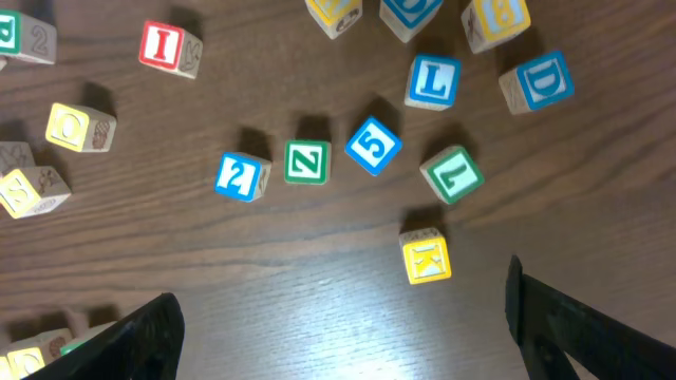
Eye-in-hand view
**Compute the distance between the fingertips and the pale yellow cube at (x=34, y=188).**
287 millimetres

**The red-lettered cube at (x=170, y=53): lateral and vertical shift needed to align the TCP?**
118 millimetres left, 58 millimetres up

**fingertips to the yellow-topped cube at (x=424, y=242), forward component along the approach axis only?**
134 millimetres

**how much left or right till im lined up with the yellow-topped cube at (x=424, y=242)**
63 millimetres right

**How far in front of the tool tip does the red-lettered cube at (x=170, y=53) sit along the approach axis, ignoring sideways offset?**
187 millimetres

